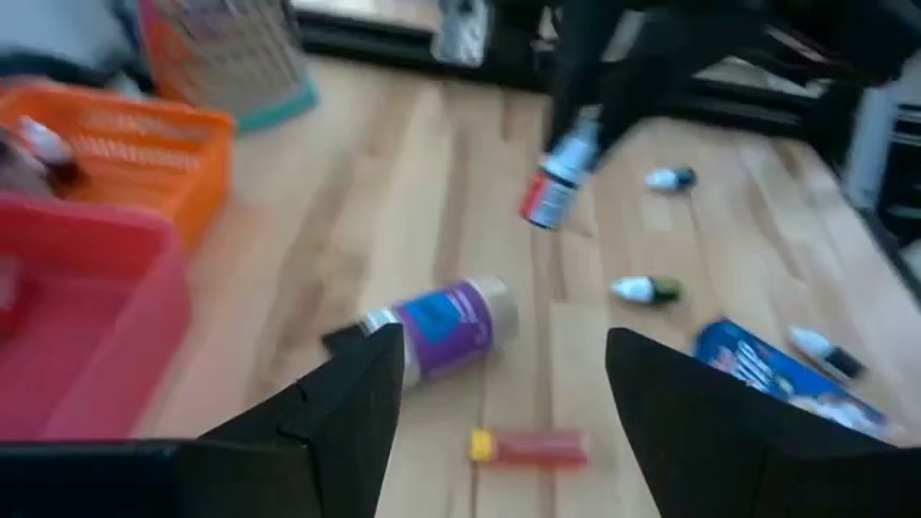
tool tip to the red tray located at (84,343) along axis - 14.1 cm
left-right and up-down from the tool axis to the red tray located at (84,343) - 23.4 cm left; 8.1 cm down
